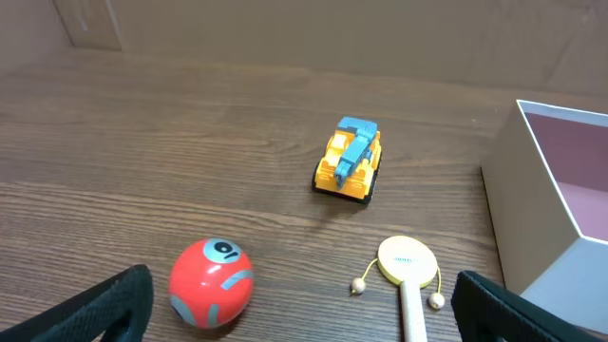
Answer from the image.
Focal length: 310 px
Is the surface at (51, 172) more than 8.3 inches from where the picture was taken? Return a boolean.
true
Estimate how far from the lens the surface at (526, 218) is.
25.3 centimeters from the camera.
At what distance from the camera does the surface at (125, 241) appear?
Close to 27.6 centimeters.
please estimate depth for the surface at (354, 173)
I'd estimate 29.2 centimeters.
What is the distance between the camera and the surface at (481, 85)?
I'd say 57.6 centimeters.
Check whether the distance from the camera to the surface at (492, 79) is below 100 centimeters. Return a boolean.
true
